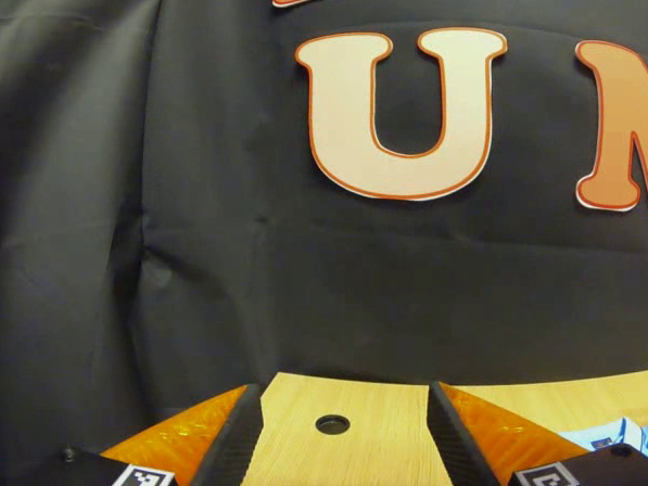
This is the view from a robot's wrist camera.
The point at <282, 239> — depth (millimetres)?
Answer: ~593mm
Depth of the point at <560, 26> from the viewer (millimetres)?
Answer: ~350mm
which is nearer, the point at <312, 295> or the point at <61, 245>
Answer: The point at <61, 245>
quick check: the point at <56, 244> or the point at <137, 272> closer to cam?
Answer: The point at <56, 244>
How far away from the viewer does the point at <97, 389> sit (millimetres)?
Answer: ~410mm
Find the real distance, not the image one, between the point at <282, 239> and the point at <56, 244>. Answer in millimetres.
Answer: ~372mm
